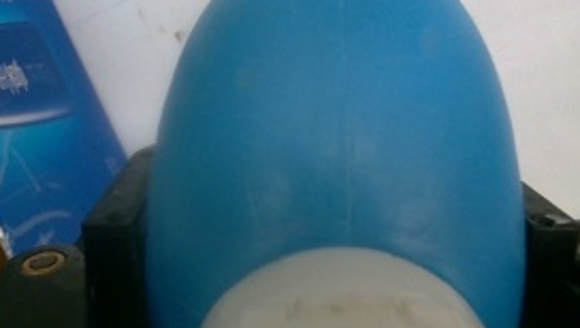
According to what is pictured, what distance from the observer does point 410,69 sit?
0.242ft

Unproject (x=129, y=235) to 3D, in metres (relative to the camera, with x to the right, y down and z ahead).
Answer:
(-0.026, 0.011, 0.073)

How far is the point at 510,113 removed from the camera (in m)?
0.37

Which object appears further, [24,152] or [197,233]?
[24,152]

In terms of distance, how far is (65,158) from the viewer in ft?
0.93

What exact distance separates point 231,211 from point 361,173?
2.0 centimetres

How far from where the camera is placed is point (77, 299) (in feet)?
0.20

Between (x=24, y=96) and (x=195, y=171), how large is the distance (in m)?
0.24

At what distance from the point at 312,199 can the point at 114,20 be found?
12.93 inches

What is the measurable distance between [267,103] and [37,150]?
0.776 feet

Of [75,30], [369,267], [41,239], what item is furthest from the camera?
[75,30]

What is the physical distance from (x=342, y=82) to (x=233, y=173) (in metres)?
0.02

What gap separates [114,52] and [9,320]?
0.33m

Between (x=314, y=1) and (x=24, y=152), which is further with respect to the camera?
(x=24, y=152)

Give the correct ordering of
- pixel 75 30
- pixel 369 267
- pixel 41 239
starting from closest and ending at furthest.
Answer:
1. pixel 369 267
2. pixel 41 239
3. pixel 75 30

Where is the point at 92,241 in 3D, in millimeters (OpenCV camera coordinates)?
(-32, 13, 73)

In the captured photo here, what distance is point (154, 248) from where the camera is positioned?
75 millimetres

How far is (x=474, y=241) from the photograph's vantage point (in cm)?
7.2

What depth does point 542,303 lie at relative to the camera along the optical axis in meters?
0.08

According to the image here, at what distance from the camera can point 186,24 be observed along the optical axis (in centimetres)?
34.5

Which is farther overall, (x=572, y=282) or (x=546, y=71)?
(x=546, y=71)

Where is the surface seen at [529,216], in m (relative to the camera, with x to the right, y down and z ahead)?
(0.041, 0.009, 0.082)

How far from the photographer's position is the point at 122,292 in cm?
7.5
